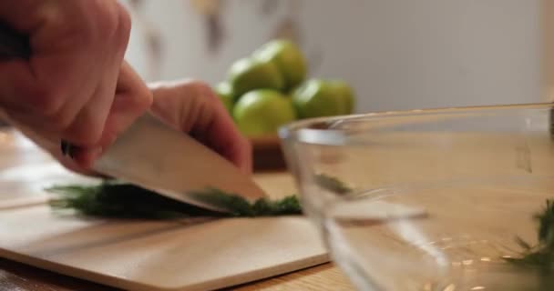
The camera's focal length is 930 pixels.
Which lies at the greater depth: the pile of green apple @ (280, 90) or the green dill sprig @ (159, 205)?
Comparing the green dill sprig @ (159, 205) and the pile of green apple @ (280, 90), the more distant object is the pile of green apple.
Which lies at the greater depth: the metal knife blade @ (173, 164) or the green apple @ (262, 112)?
Comparing the green apple @ (262, 112) and the metal knife blade @ (173, 164), the more distant object is the green apple.
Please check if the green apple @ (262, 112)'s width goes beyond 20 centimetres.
no
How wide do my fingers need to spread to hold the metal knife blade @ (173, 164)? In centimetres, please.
For the metal knife blade @ (173, 164), the width is 5.5 centimetres.
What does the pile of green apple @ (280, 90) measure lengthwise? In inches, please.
The real-world length of the pile of green apple @ (280, 90) comes to approximately 7.6 inches.
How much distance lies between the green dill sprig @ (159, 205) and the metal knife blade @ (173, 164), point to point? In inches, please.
Between the green dill sprig @ (159, 205) and the metal knife blade @ (173, 164), the distance is 1.5 inches.
